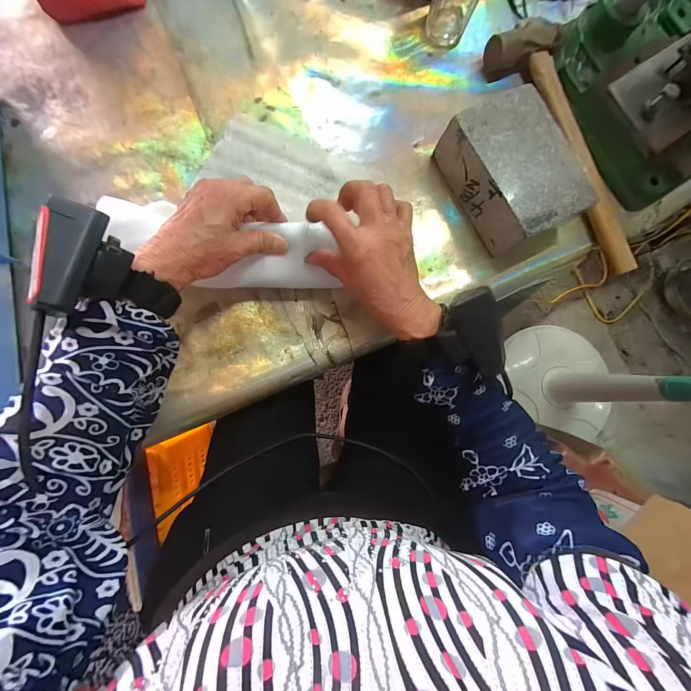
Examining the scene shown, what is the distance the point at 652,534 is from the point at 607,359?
832 mm

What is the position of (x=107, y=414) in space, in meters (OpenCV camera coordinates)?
(-0.168, 0.049, 0.213)

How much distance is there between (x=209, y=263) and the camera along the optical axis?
0.248 meters

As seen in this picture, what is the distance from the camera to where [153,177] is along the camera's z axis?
0.327 meters

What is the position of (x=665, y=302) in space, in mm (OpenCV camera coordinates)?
(1102, -147, 1039)

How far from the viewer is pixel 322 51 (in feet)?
1.180

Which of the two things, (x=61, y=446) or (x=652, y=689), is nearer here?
(x=652, y=689)

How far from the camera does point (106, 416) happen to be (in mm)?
212

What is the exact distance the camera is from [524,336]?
0.940 metres

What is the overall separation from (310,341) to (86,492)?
213mm

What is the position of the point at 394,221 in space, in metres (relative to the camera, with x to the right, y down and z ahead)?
(0.043, -0.109, 0.265)

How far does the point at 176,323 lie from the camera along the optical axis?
0.315 metres

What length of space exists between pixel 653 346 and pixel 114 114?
5.030 feet

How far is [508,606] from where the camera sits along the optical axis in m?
0.178

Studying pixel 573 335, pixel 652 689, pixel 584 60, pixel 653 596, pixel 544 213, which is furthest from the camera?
pixel 573 335

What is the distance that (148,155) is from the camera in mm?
327

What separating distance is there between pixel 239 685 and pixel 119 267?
0.246 meters

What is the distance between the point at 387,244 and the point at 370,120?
0.211 m

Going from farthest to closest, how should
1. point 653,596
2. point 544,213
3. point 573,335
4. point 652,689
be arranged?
point 573,335
point 544,213
point 653,596
point 652,689

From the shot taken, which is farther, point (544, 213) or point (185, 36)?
point (185, 36)

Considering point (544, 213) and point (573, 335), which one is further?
point (573, 335)

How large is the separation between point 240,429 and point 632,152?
603 mm

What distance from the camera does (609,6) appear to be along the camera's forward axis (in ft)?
1.172
